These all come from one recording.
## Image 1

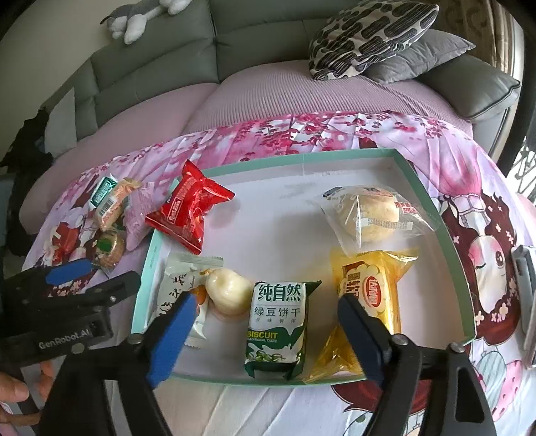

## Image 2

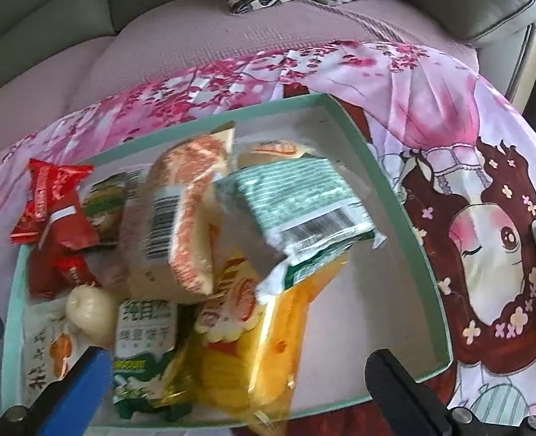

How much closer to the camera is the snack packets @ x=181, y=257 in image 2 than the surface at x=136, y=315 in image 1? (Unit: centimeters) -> 3.2
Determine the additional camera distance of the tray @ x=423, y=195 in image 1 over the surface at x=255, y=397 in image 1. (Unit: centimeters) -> 6.3
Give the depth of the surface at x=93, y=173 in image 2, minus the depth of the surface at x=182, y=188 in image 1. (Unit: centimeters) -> 5.5
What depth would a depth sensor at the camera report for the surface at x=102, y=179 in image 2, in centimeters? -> 26.7
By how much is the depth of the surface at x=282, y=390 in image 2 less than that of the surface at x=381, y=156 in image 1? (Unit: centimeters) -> 12.4
